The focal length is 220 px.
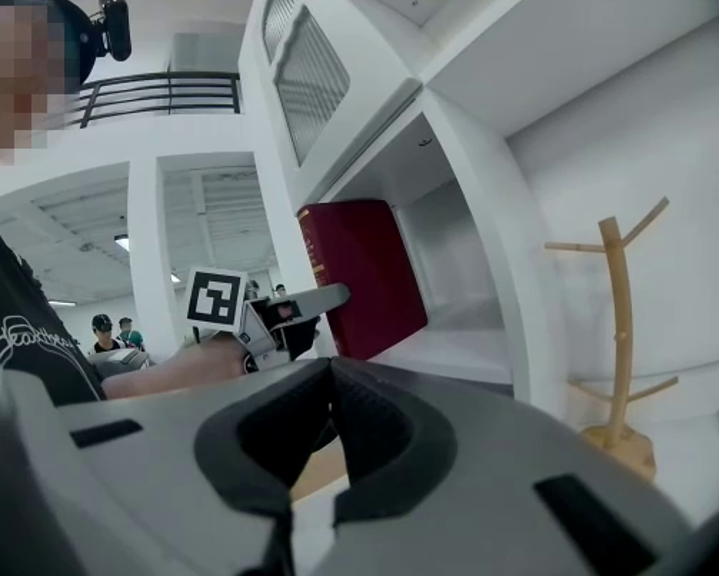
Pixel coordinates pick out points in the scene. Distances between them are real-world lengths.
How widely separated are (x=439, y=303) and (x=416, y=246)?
0.459 ft

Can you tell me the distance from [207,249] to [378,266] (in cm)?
346.2

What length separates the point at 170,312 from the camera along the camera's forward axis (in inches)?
39.42

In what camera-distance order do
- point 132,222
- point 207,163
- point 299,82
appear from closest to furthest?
point 299,82, point 132,222, point 207,163

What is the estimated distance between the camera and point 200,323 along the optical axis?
182 mm

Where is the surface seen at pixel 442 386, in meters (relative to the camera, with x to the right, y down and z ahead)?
(0.034, 0.040, 0.084)

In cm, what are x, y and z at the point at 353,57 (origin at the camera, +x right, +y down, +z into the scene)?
(0.2, -23.9, 15.2)

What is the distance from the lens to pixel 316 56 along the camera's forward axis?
0.198 m

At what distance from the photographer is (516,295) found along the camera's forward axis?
143 millimetres

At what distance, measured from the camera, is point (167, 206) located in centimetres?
166.9

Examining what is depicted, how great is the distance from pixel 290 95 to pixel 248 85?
1.825 meters

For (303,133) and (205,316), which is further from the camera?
(303,133)

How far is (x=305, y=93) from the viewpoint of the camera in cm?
24.5

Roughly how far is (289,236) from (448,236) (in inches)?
35.92

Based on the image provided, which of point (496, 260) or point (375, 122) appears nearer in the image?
point (496, 260)

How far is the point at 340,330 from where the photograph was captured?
0.278 m

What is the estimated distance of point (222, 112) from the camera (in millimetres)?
1410

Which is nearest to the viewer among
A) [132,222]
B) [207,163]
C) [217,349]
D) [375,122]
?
[375,122]

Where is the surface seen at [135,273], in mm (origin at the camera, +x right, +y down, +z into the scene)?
(-1308, -34, 883)

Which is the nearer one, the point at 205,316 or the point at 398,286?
the point at 205,316

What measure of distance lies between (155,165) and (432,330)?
6.099 ft

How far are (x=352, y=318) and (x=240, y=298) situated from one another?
140 millimetres

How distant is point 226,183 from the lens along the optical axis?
188.2 cm
